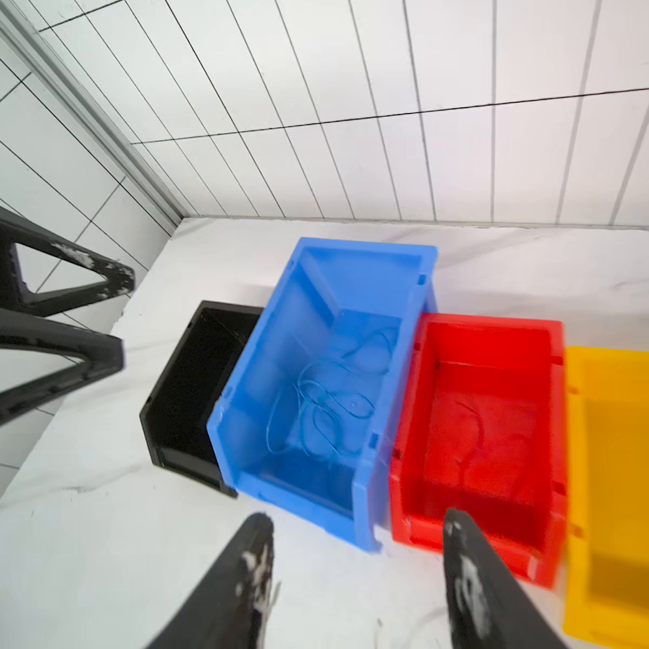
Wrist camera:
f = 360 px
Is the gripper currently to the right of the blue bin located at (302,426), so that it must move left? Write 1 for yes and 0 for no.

1

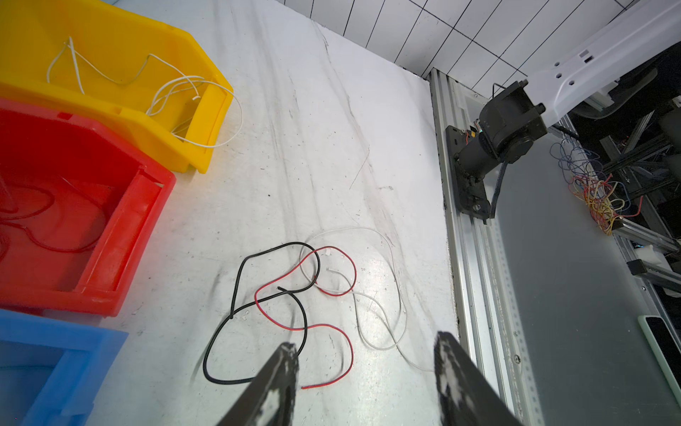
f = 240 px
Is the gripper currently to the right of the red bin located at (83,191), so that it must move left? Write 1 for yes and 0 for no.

1

